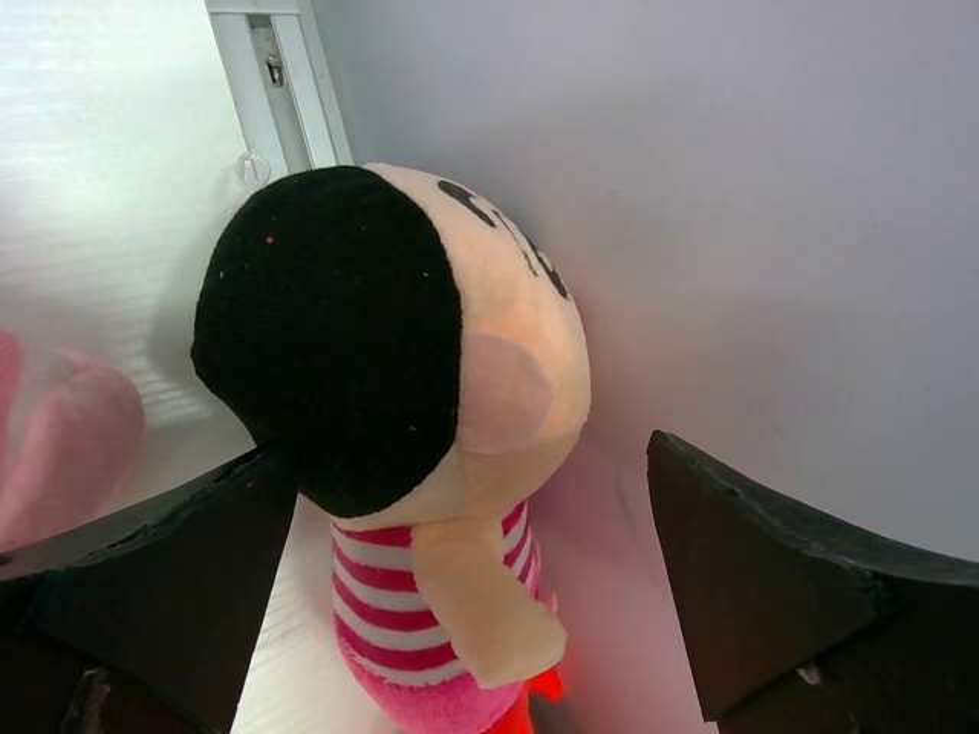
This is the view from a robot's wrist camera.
**Is the gripper going to be short of the doll near (386, 329) even after moving 3.3 cm in the direction it points?
A) No B) Yes**
A

**Is the pink plush near (72, 424) to the gripper's left or to its right?
A) left B) right**
A

**Lateral offset, tool tip to the doll near (386, 329)? Round it.**
Left: 2 cm.

